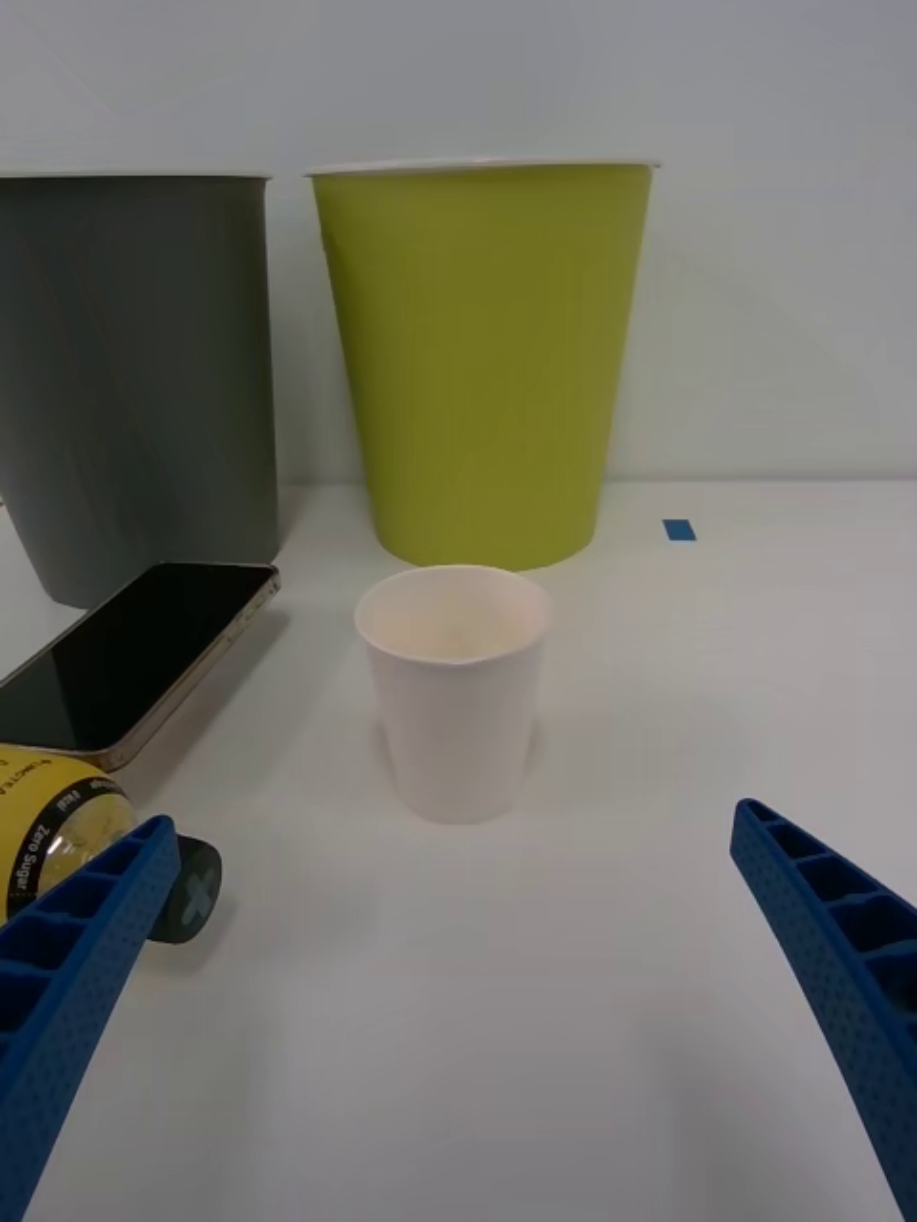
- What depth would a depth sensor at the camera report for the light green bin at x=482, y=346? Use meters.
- about 0.400 m
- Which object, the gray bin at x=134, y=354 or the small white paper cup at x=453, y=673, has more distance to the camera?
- the gray bin
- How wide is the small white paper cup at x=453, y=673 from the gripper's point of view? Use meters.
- about 0.056 m
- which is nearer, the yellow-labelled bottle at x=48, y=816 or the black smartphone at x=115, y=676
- the yellow-labelled bottle
